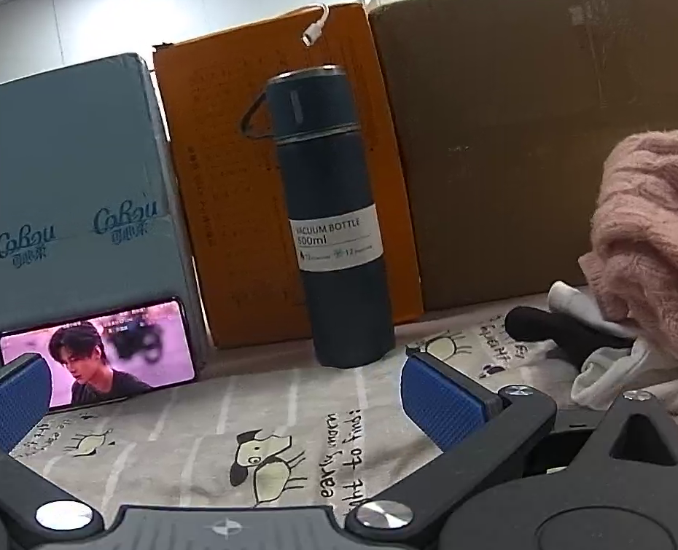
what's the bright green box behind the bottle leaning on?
the box right behind it is orange, not green
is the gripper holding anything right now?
no, its jaws are open and empty
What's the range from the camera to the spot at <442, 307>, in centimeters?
49.3
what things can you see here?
a bottle, a phone, boxes, a charging cable end, pink knitwear, some black and white fabric, a printed cloth and the gripper
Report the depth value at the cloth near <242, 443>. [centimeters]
27.8
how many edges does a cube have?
12
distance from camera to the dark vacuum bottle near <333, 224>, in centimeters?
38.8
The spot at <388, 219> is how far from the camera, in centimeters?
46.5
